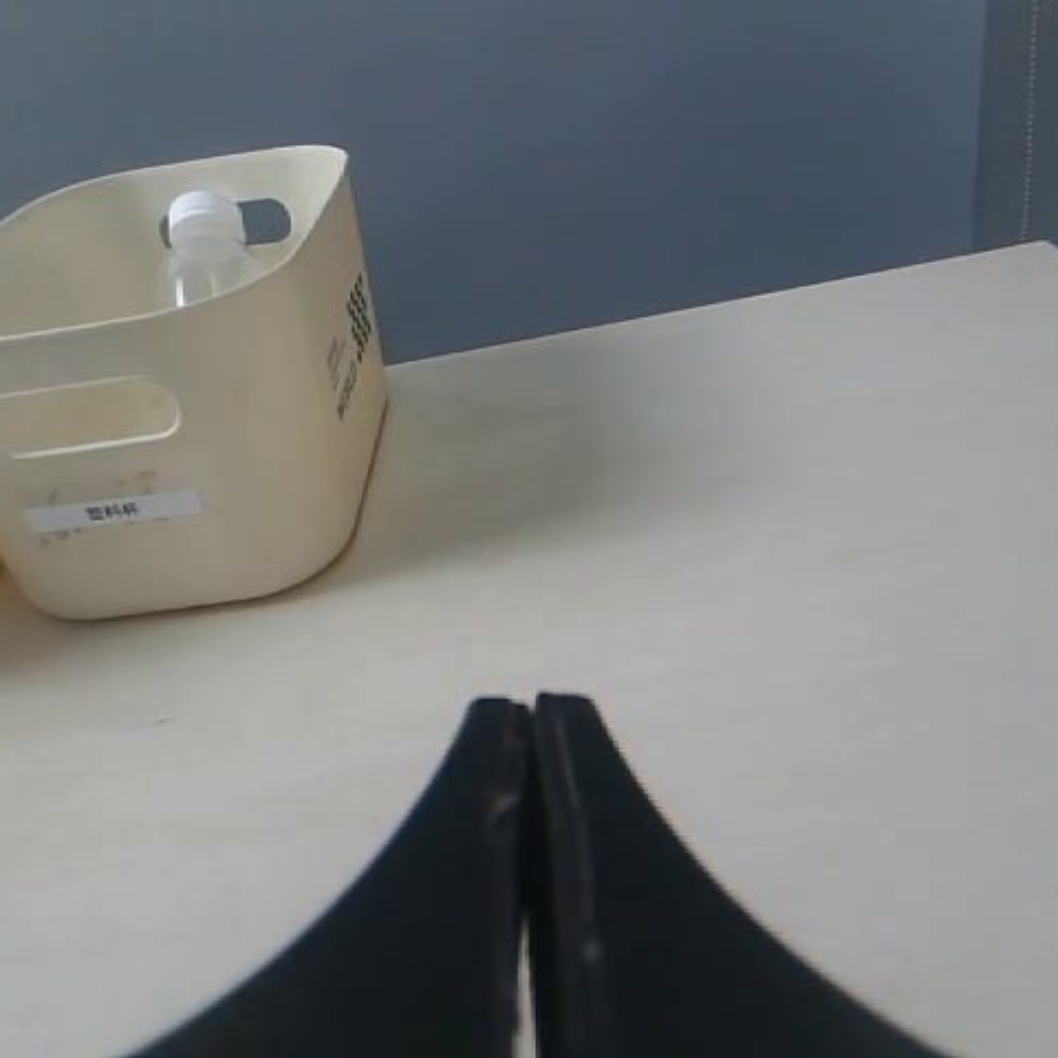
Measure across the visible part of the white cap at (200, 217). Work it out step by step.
Physical size ≈ 3.9 cm
Edge pixels: (167, 218), (240, 216)
Size in pixels = sqrt((240 - 167)^2 + (218 - 216)^2) = 73 px
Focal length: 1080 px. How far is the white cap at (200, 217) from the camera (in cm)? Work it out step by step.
Depth = focal length * physical size / size in pixels = 1080 * 3.9 / 73 = 57.7 cm
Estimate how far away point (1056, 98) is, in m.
0.915
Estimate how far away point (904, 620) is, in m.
0.410
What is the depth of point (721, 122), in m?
0.937
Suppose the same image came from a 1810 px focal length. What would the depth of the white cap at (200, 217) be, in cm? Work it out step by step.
Depth = focal length * physical size / size in pixels = 1810 * 3.9 / 73 = 96.7 cm
